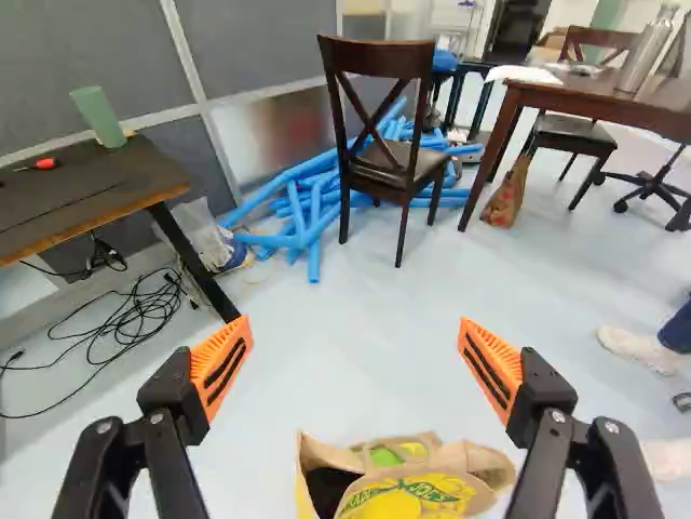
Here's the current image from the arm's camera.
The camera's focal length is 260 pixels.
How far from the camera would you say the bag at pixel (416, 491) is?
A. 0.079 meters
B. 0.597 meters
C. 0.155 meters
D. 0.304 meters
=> B.
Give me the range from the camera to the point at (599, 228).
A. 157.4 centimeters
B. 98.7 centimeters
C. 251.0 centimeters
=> A.
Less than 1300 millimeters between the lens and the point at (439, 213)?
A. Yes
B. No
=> B.
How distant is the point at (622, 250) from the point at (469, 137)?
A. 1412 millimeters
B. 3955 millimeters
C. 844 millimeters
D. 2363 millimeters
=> A.
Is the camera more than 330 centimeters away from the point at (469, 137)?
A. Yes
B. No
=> B.
